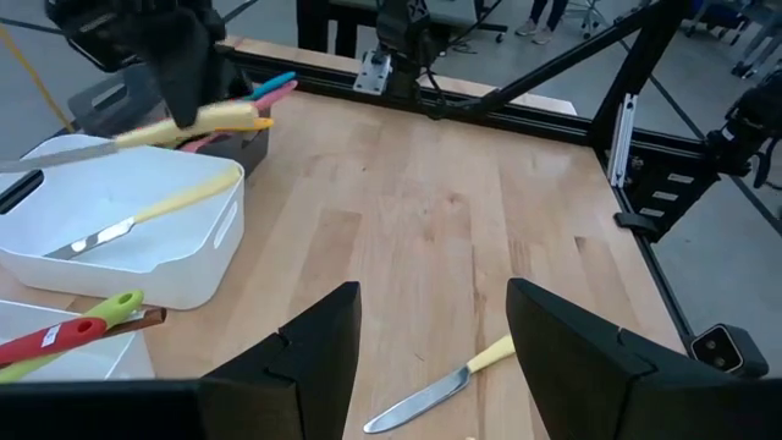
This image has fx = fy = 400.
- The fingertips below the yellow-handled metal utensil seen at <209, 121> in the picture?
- Yes.
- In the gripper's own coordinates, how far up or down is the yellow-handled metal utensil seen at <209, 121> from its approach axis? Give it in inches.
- Up: 1.1 in.
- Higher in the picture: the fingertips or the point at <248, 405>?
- The fingertips.
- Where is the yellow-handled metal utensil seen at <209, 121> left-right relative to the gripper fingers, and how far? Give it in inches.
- Left: 5.7 in.
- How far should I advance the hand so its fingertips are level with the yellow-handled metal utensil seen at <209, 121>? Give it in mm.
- ~196 mm.
